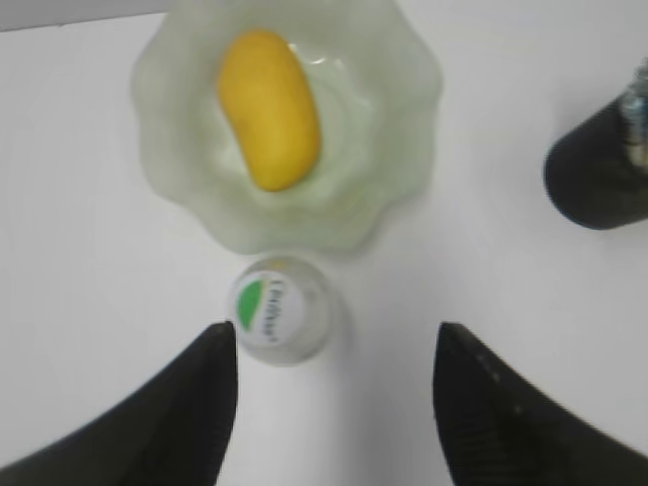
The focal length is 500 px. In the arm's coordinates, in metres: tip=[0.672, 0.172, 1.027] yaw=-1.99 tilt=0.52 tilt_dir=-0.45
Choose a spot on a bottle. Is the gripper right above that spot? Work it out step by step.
Bottle: at (281, 303)
Where the gripper would land: (323, 319)
Error right in the picture ≈ -0.018 m
Error up in the picture ≈ 0.012 m
Picture right, in the arm's axes = (cos(yaw), sin(yaw)) = (cos(-1.99), sin(-1.99)) = (-0.407, -0.913)
Picture up, in the arm's axes = (-sin(yaw), cos(yaw)) = (0.913, -0.407)
Move = error right × picture right + error up × picture up = -0.018 × (-0.407, -0.913) + 0.012 × (0.913, -0.407) = (0.018, 0.012) m
Goal = tip + move = (0.672, 0.172) + (0.018, 0.012) = (0.690, 0.184) m
Distance to move = √(0.018² + 0.012²) = 0.022 m
Lined up (within 0.02 m)? 0.022 ≥ 0.02, so no
